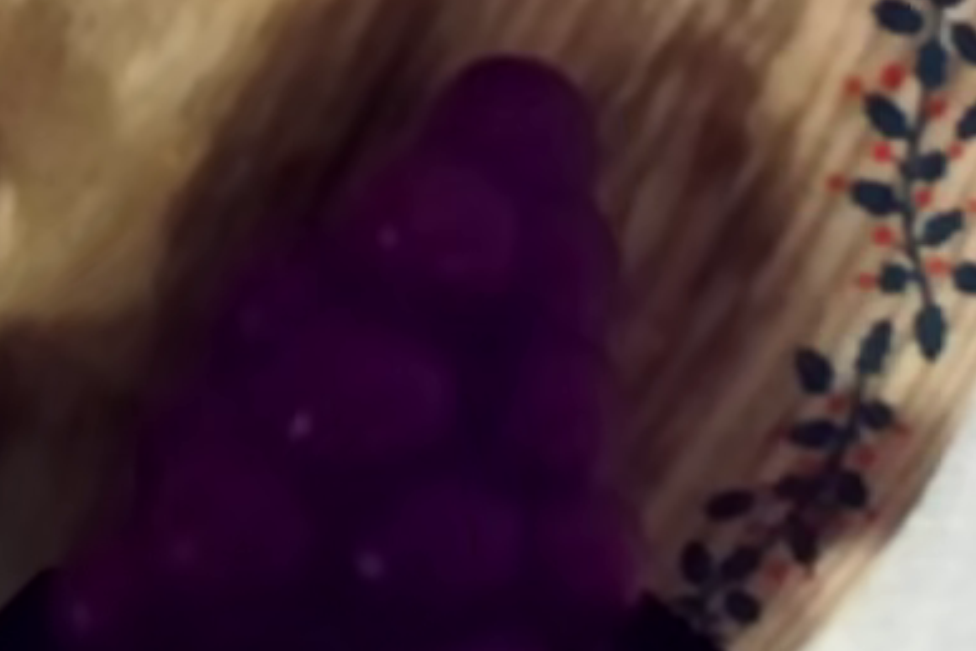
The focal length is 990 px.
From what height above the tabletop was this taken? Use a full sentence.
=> The lens's height over the tabletop is 11.7 centimeters.
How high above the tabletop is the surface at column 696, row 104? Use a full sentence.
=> The surface at column 696, row 104 is 0.0 centimeters above the tabletop.
